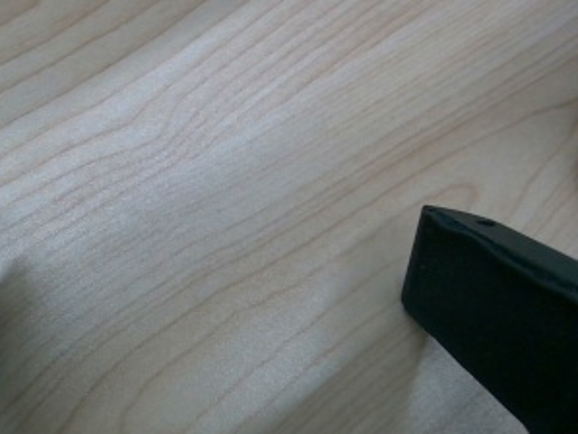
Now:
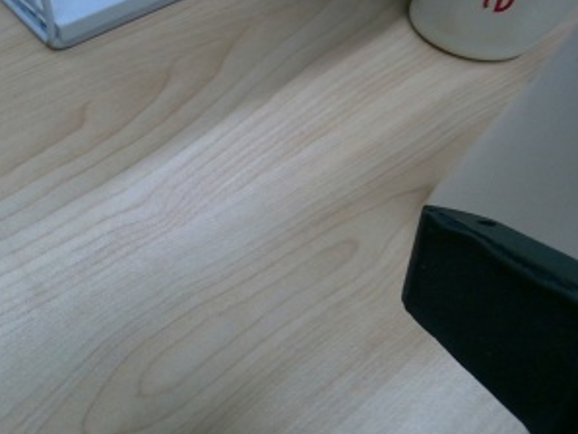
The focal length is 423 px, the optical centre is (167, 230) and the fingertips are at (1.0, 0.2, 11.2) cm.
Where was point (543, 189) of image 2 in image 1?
out of view
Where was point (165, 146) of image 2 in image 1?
[168, 33]
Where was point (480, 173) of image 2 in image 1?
out of view
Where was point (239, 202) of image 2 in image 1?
[285, 121]
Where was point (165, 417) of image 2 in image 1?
out of view
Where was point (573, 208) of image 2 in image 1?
out of view
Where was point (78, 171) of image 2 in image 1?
[30, 71]
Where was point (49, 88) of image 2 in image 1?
out of view
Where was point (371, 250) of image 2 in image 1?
[499, 200]
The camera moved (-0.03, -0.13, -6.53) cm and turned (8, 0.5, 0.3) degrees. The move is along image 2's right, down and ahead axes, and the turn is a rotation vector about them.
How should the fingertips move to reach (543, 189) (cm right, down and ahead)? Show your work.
Same point in image 1: out of view, so can't triangulate
Estimated depth ≈ 12.6 cm
Right of the camera ≈ 11.4 cm
Down from the camera ≈ -1.2 cm
From the fingertips = (right, down, depth) − fingertips = (11.4, -1.2, 12.6) − (1.0, 0.2, 11.2) = (10.4, -1.4, 1.4) cm
Would closing now pinch that exact spot? no
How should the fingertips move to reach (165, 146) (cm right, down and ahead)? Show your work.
Same point in image 1: (168, 33)
Lens distortion: small
With the camera's turn undone = (168, 33) rotated by (-8, -0.5, -0.3) degrees = (164, 101)
Parallax in y = 101 − 146 = -45 px
Pixels from centre = 101 − 230 = -129 px
Depth = (focal length × move down − pixels from centre × move ahead) ÷ parallax = (423 × (-0.13) − (-129) × (-6.53)) ÷ (-45) = (-54.99 − 842.37) ÷ (-45) = -897.36 ÷ (-45) = 19.9 cm
Right of the camera = (x − centre x) × depth ÷ focal length = (165 − 167) × 19.9 ÷ 423 = -0.1 cm
Down from the camera = (y − centre y) × depth ÷ focal length = (146 − 230) × 19.9 ÷ 423 = -4.0 cm
From the fingertips = (right, down, depth) − fingertips = (-0.1, -4.0, 19.9) − (1.0, 0.2, 11.2) = (-1.1, -4.2, 8.7) cm
Would closing now pinch that exact spot? no
